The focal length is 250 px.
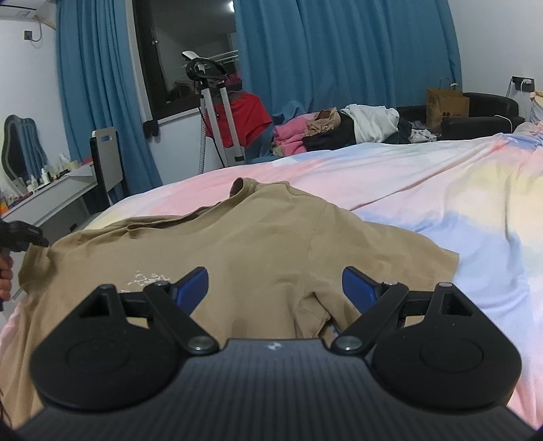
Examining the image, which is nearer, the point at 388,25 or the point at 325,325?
the point at 325,325

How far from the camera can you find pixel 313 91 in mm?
1452

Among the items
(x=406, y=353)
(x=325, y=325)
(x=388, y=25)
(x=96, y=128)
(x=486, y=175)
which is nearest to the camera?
(x=406, y=353)

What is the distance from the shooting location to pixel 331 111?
1.180m

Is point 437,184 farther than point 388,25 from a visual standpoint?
No

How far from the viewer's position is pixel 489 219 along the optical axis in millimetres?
273

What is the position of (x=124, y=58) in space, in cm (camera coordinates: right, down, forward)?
(-103.7, -104.9, 125.6)

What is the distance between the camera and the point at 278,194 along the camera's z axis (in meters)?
0.414

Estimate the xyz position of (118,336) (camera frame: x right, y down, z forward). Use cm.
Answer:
(-4.2, 3.3, 5.1)

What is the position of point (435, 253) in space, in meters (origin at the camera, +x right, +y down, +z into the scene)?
(0.183, 0.048, 0.249)

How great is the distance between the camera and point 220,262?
0.990 feet

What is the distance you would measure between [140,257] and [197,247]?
100mm

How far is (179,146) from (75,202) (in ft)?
3.167

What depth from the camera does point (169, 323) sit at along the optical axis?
6.5 cm

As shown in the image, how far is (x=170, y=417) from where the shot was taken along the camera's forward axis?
0.034 metres

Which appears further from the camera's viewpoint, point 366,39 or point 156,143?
point 156,143

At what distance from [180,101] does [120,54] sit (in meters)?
0.601

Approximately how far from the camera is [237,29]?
4.019 ft

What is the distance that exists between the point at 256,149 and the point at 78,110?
1457mm

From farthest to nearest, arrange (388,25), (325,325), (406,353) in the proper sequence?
(388,25) → (325,325) → (406,353)

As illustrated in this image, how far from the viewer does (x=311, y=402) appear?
40mm

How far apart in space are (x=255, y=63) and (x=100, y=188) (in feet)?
3.769

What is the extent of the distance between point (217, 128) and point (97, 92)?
1174mm
